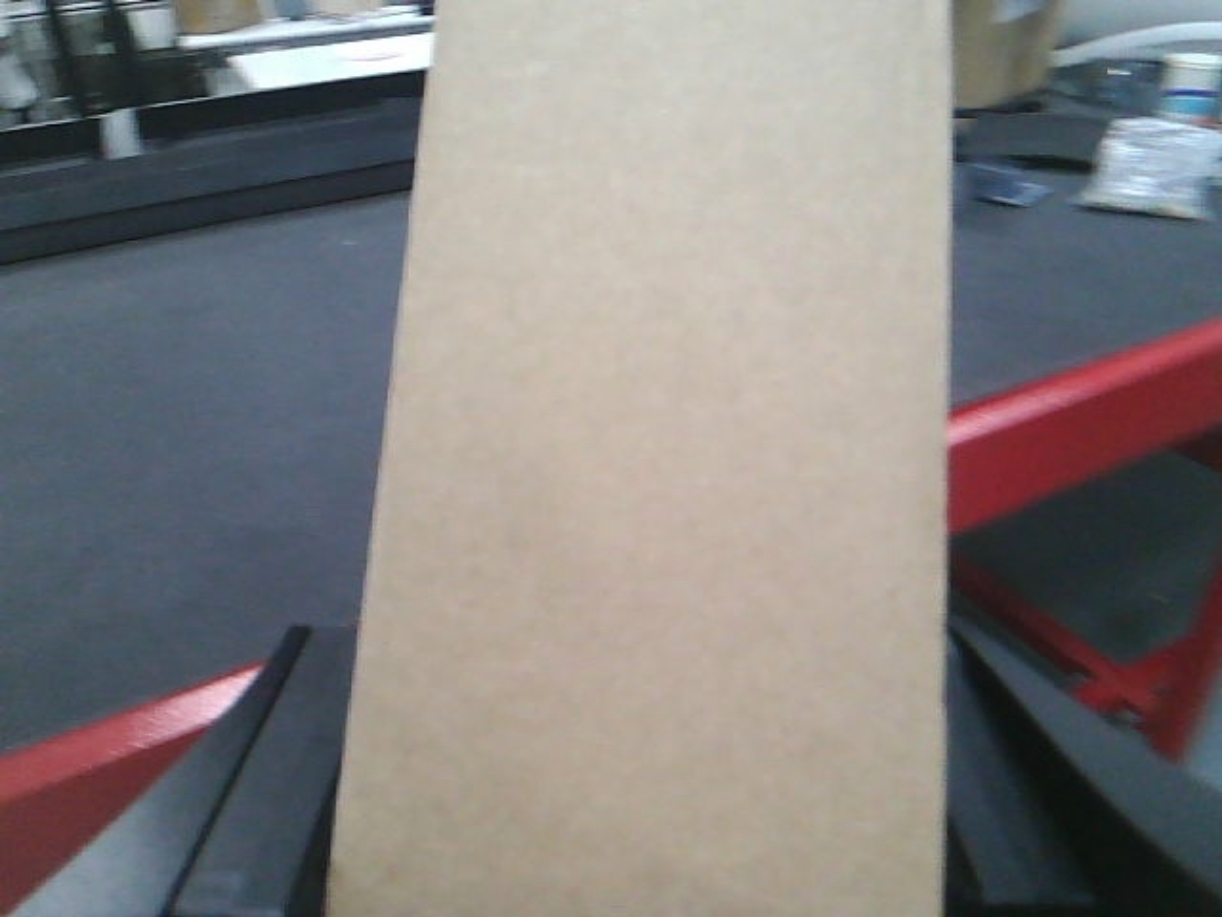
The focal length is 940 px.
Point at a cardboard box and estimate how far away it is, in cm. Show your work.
Location: (659, 459)
Opposite edges: (383, 455), (946, 461)
Apparent size = √((946 − 383)² + (461 − 455)²) = 563 px
Physical size ≈ 4.7 cm
Distance = focal length × physical size / apparent size = 940 × 4.7 / 563 = 7.8 cm
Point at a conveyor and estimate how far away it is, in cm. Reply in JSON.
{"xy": [191, 381], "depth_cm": 80.0}
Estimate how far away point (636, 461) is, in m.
0.08
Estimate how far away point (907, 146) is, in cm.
8.2
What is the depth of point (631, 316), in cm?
7.9
